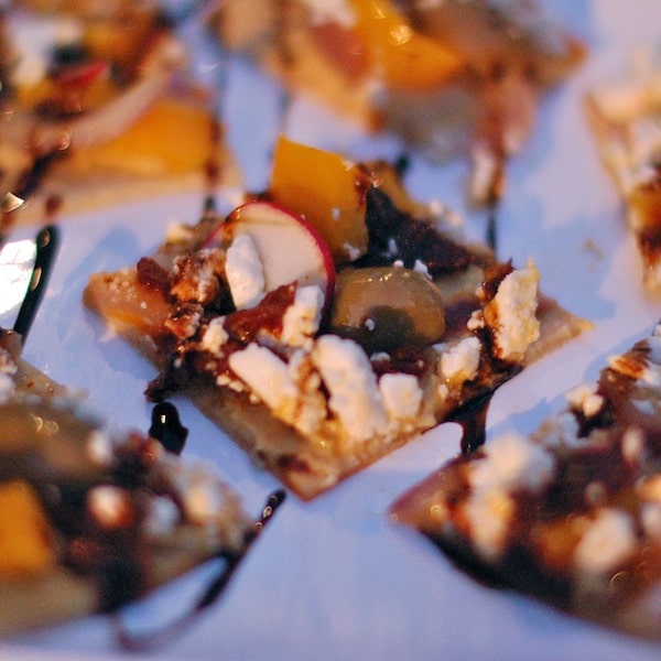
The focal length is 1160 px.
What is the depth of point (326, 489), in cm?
19.0
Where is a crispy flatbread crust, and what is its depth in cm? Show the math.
Location: (256, 415)
Edges: (84, 301), (586, 327)
Size in pixels = sqrt((586 - 84)^2 + (327 - 301)^2) = 503 px
Real size ≈ 8.5 cm
Depth = focal length * real size / size in pixels = 1160 * 8.5 / 503 = 19.6 cm
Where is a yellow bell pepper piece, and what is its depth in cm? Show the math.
Location: (323, 195)
Edges: (279, 139), (366, 249)
Size in pixels = sqrt((366 - 279)^2 + (249 - 139)^2) = 140 px
Real size ≈ 2.6 cm
Depth = focal length * real size / size in pixels = 1160 * 2.6 / 140 = 21.5 cm
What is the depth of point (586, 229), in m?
0.236
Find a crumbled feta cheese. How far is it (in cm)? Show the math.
Location: (350, 386)
Edges: (327, 335), (372, 435)
Size in pixels = sqrt((372 - 327)^2 + (435 - 335)^2) = 110 px
Real size ≈ 1.8 cm
Depth = focal length * real size / size in pixels = 1160 * 1.8 / 110 = 19.0 cm
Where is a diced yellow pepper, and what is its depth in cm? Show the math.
Location: (155, 142)
Edges: (72, 165), (213, 128)
Size in pixels = sqrt((213 - 72)^2 + (165 - 128)^2) = 146 px
Real size ≈ 3.1 cm
Depth = focal length * real size / size in pixels = 1160 * 3.1 / 146 = 24.6 cm
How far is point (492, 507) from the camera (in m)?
0.183
